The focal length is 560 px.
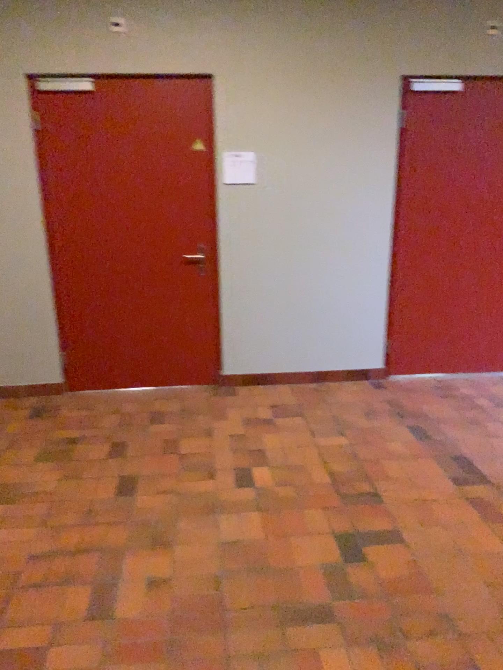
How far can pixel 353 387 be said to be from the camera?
4168 millimetres

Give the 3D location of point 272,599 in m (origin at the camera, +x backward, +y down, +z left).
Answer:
(-2.13, 1.04, -0.08)

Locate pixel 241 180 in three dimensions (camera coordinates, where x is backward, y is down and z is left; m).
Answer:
(-3.85, -1.02, 0.06)

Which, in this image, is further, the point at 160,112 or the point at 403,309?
the point at 403,309

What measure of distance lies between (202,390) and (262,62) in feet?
7.56

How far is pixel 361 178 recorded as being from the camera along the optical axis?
155 inches

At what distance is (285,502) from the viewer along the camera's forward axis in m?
2.75

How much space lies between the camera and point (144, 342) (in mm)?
4148

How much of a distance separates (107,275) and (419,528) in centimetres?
263

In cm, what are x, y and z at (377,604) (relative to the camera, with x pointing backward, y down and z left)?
(-209, 104, -48)

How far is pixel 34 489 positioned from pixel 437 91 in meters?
3.57

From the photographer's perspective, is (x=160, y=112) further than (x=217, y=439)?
Yes

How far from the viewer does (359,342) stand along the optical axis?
14.0 ft

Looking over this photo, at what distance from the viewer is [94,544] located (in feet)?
8.03

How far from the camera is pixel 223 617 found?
6.67 ft

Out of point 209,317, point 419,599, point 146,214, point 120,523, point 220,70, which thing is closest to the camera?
point 419,599

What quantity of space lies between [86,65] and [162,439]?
242 cm

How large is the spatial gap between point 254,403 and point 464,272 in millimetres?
1850

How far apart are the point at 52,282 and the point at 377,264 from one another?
2.34 m

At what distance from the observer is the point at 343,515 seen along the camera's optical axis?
8.64 ft

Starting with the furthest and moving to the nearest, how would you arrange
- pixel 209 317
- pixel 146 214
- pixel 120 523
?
pixel 209 317, pixel 146 214, pixel 120 523

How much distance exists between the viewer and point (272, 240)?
400cm

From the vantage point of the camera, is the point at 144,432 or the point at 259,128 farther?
the point at 259,128
